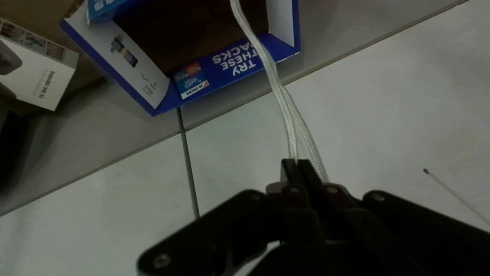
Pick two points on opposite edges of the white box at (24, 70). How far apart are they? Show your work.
True span ≈ 12.7 cm
Edge pixels: (12, 98), (41, 36)
Apparent span = √((41 - 12)² + (98 - 36)²) = 68 px
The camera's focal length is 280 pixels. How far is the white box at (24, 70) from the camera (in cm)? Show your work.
Depth = focal length × true span / apparent span = 280 × 12.7 / 68 = 52.3 cm
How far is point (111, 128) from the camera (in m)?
0.523
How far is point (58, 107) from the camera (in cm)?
62.6
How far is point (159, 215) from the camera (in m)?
0.378
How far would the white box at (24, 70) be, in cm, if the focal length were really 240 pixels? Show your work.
Depth = focal length × true span / apparent span = 240 × 12.7 / 68 = 44.8 cm
